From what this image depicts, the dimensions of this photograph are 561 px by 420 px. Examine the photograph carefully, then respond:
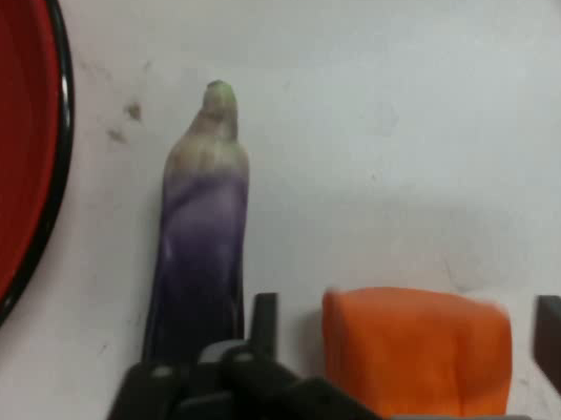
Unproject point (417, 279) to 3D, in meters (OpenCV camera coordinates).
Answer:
(0.051, 0.026, 0.237)

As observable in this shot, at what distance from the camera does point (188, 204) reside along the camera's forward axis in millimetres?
215

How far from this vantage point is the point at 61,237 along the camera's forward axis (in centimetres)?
24.3

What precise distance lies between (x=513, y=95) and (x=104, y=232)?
0.542 feet

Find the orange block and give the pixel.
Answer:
(416, 350)

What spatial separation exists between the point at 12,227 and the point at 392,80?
0.150 metres

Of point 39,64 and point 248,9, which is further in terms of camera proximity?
point 248,9

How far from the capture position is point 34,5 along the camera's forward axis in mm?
217

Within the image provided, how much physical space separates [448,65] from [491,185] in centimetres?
5.0

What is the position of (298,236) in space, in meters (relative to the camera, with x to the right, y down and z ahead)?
(0.007, 0.010, 0.241)

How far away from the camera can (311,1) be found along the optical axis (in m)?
0.251

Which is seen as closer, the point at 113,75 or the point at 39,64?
the point at 39,64

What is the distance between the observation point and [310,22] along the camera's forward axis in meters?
0.250

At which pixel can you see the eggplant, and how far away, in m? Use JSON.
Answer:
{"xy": [202, 235], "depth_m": 0.214}

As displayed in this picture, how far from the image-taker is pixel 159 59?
0.823ft

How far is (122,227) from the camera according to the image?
0.243m

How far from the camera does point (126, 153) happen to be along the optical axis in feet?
0.810

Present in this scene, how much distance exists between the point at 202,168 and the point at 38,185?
55 millimetres
